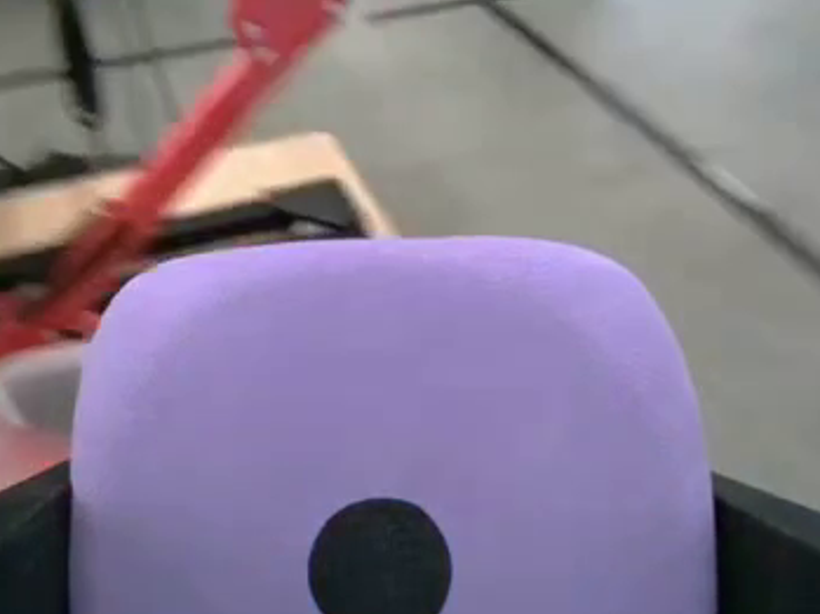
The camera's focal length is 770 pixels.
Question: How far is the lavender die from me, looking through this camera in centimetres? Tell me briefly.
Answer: Somewhere near 8.9 cm.

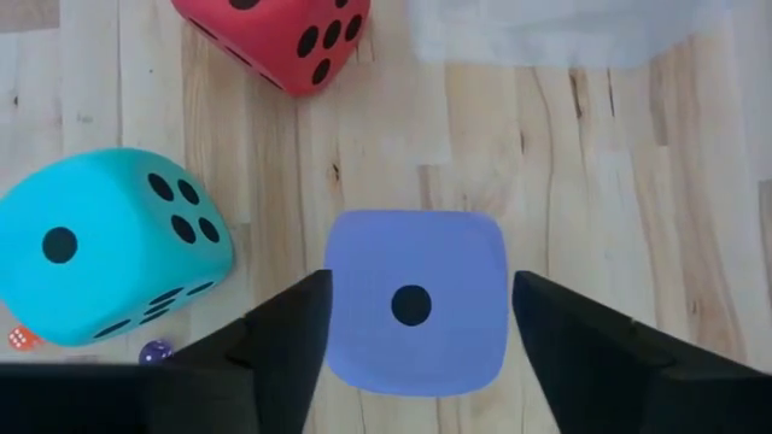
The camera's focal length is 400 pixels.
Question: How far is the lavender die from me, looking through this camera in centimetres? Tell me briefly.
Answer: Somewhere near 16.2 cm.

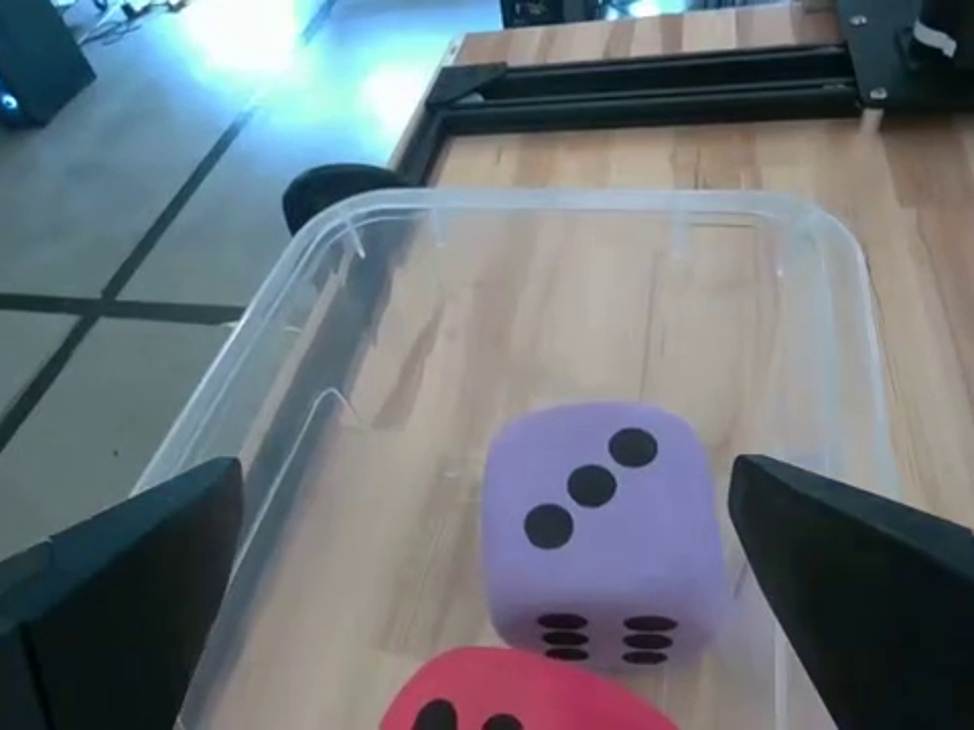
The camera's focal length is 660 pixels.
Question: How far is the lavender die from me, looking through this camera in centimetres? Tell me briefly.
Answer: Somewhere near 21.9 cm.

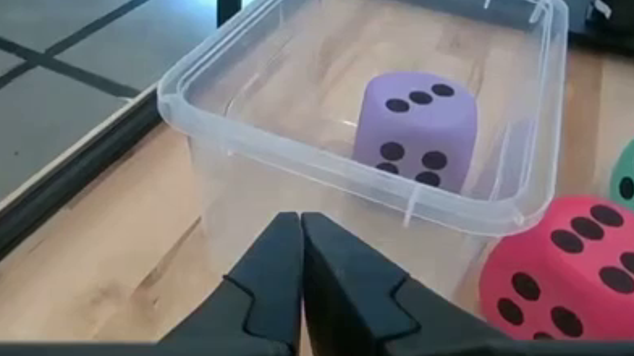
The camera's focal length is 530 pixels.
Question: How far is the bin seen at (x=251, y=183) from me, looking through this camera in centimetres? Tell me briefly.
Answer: Somewhere near 26.4 cm.

